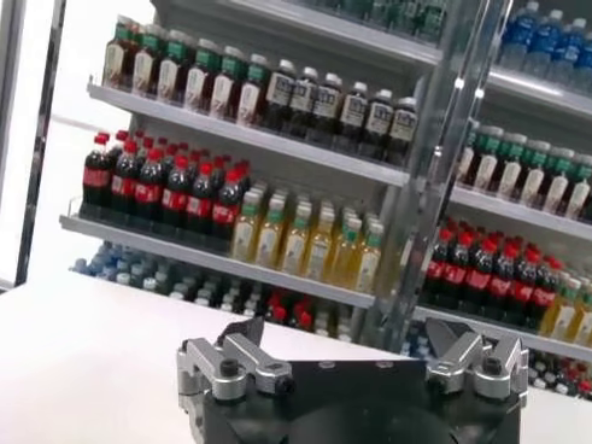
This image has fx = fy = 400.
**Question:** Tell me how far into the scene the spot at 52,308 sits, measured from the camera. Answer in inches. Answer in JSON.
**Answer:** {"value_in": 21.0}

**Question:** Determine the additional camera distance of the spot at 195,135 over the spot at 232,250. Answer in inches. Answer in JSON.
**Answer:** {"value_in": 9.9}

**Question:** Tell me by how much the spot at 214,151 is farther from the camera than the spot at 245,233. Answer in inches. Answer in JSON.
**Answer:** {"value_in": 10.9}

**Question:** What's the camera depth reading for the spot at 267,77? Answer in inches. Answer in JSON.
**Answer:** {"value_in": 43.3}

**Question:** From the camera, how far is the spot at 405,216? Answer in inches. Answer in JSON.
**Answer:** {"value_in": 41.6}

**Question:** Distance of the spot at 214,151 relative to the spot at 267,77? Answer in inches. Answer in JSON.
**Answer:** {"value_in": 14.9}

